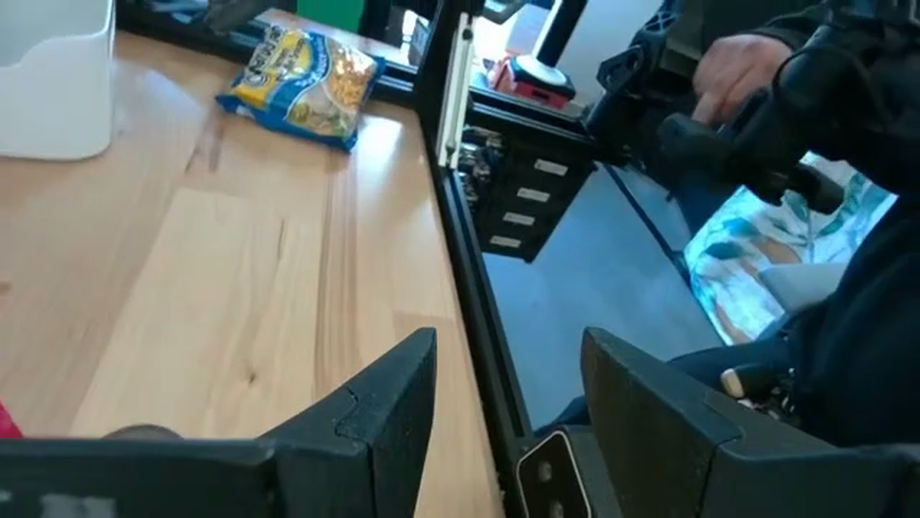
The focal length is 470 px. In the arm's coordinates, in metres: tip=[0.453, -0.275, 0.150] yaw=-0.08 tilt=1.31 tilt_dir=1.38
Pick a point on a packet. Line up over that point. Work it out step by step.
Packet: at (302, 87)
Going straight down, the gripper lands: below the picture
Offset right in the picture ~ -0.124 m
Offset up in the picture ~ 0.331 m
Picture right, in the arm's axes = (cos(yaw), sin(yaw)) = (cos(-0.08), sin(-0.08)) = (0.997, -0.080)
Picture up, in the arm's axes = (-sin(yaw), cos(yaw)) = (0.080, 0.997)
Move = offset right * picture right + offset up * picture up = -0.124 * (0.997, -0.080) + 0.331 * (0.080, 0.997) = (-0.097, 0.340) m
Target = tip + move = (0.453, -0.275) + (-0.097, 0.340) = (0.356, 0.065) m
Length of the move = sqrt((-0.097)**2 + 0.340**2) = 0.354 m
Lined up to begin with (within 0.02 m)? 0.354 >= 0.02, so no
